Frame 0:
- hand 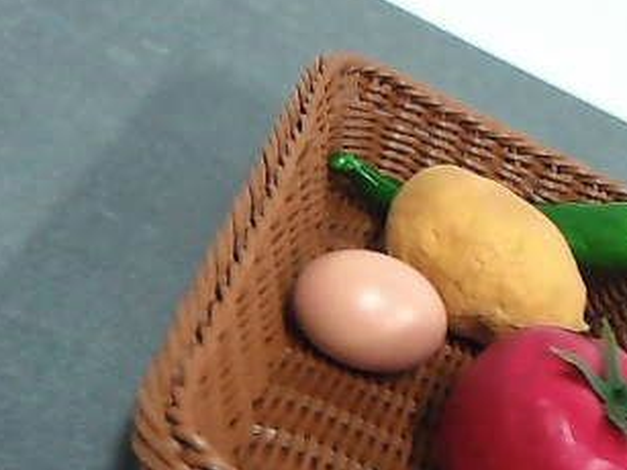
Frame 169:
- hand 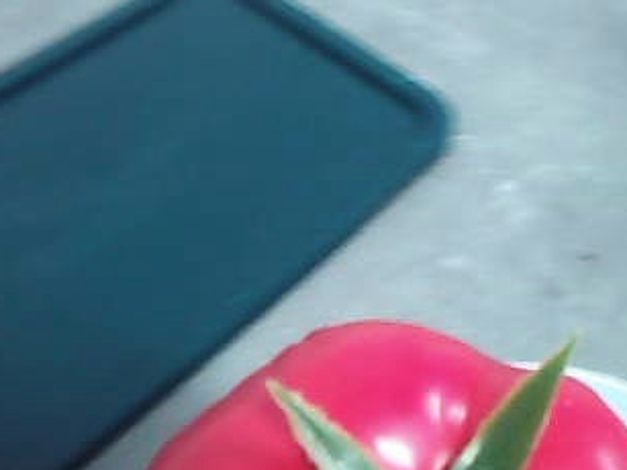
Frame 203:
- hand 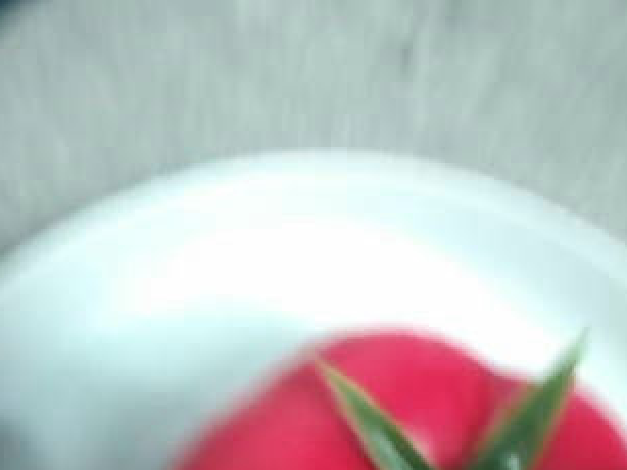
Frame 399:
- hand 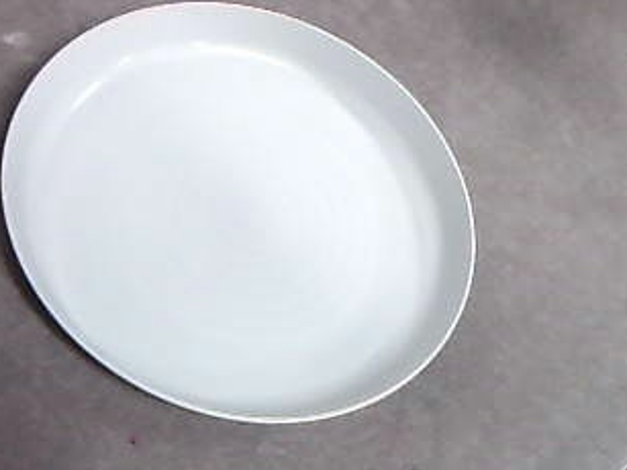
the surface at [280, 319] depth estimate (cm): 36
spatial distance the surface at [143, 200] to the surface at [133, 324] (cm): 5
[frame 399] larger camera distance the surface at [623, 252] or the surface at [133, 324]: surface at [623, 252]
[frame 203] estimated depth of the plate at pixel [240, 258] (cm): 20
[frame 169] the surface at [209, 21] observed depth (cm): 45
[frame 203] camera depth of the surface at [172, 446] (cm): 18
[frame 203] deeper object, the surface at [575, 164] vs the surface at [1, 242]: surface at [575, 164]
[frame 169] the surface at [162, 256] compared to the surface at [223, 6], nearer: surface at [162, 256]
